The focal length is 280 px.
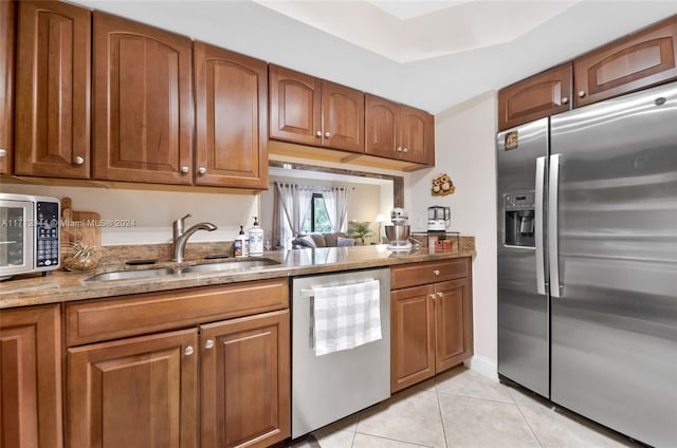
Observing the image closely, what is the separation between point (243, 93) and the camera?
5.20 feet

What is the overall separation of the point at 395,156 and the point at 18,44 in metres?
2.08

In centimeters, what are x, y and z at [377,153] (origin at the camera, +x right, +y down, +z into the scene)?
(29, -54, 211)

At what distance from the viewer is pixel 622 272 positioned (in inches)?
55.0

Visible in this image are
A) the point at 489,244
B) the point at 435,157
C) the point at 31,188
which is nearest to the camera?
the point at 31,188

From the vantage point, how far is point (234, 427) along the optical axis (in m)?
1.22

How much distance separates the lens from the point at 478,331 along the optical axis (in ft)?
6.94

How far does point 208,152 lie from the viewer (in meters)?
1.50

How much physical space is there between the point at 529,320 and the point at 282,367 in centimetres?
156

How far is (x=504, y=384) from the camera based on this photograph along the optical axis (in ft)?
6.39

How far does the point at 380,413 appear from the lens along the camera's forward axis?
65.4 inches

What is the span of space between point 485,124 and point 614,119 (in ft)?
2.50

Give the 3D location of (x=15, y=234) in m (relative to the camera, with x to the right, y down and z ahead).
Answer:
(-1.26, 0.04, 1.08)

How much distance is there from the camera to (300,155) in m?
2.13

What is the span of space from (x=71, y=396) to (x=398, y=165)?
2421 millimetres

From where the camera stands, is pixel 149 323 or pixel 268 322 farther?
pixel 268 322

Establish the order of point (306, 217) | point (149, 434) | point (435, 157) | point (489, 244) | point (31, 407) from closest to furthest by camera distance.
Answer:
point (31, 407) → point (149, 434) → point (489, 244) → point (435, 157) → point (306, 217)

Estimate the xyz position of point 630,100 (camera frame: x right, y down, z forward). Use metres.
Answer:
(1.46, -0.62, 1.38)

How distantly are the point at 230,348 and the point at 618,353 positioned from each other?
1.92 meters

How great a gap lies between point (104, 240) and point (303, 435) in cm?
150

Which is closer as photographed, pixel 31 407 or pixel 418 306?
pixel 31 407

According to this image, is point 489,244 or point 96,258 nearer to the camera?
point 96,258

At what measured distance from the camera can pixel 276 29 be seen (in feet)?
4.52
